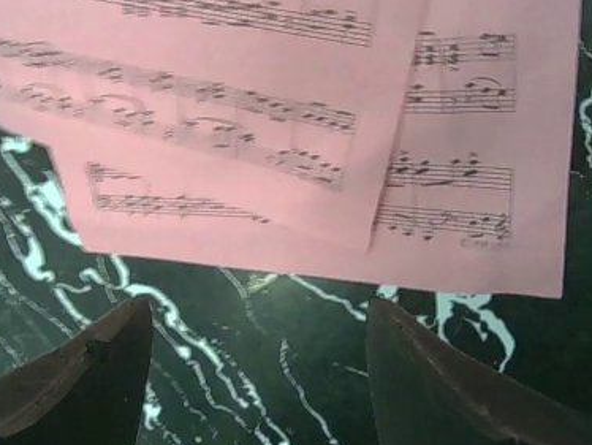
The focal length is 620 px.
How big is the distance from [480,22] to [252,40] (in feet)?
0.243

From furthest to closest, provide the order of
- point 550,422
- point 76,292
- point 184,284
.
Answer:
1. point 76,292
2. point 184,284
3. point 550,422

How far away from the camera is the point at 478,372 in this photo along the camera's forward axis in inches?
3.90

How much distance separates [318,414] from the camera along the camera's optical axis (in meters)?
0.282

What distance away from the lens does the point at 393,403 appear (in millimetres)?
120

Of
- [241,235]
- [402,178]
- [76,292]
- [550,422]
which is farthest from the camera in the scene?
[76,292]

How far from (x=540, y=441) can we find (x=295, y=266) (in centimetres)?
18.3

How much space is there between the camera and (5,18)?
9.21 inches

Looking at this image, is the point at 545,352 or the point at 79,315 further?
the point at 79,315

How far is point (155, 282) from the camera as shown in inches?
11.24

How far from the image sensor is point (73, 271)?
306mm

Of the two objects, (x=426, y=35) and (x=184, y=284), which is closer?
(x=426, y=35)

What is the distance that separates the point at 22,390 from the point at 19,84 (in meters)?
0.203

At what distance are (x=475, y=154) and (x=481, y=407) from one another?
0.425ft

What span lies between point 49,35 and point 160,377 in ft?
0.571

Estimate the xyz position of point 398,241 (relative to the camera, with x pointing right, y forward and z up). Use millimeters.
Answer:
(36, 225, -7)

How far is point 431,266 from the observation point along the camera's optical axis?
22.5cm

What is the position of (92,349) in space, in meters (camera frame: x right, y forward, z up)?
(-0.035, 0.105, -0.022)

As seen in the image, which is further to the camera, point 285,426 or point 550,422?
point 285,426

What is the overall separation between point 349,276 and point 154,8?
12.2 centimetres

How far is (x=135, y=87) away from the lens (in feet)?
0.781

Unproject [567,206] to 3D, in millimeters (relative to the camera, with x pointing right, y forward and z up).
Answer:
(84, 197, 5)

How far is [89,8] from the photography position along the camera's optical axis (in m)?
0.228
